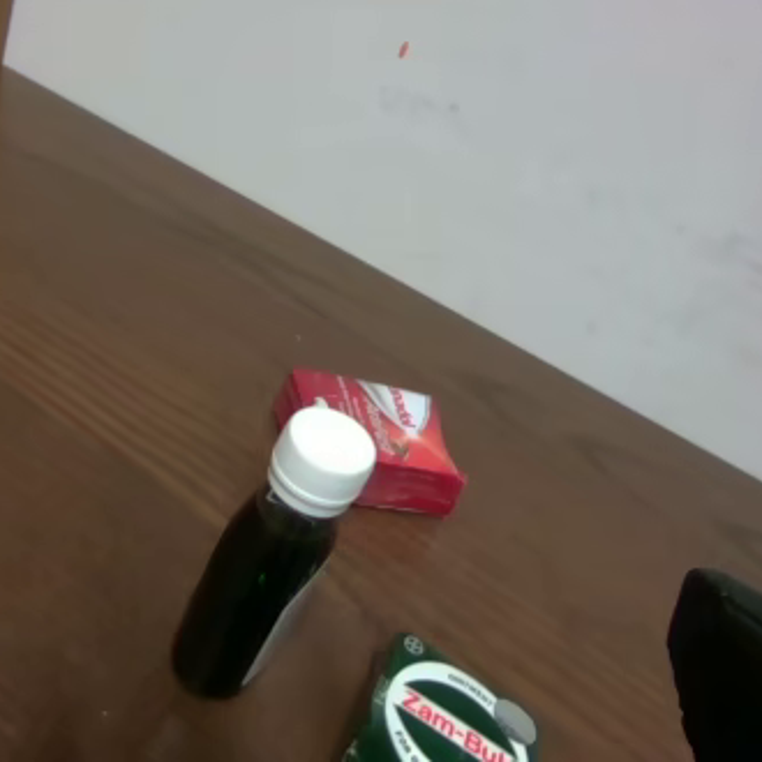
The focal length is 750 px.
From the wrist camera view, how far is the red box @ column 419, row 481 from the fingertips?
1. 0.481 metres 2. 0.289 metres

2

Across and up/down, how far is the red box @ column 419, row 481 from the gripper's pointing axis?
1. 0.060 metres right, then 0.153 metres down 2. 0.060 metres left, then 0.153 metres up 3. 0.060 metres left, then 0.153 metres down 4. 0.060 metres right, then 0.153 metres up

1

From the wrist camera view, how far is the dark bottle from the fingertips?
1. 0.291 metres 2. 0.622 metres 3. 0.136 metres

3

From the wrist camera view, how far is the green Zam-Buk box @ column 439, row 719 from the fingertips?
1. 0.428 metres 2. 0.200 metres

2

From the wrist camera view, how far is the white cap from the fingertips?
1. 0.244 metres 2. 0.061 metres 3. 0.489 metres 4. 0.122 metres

4

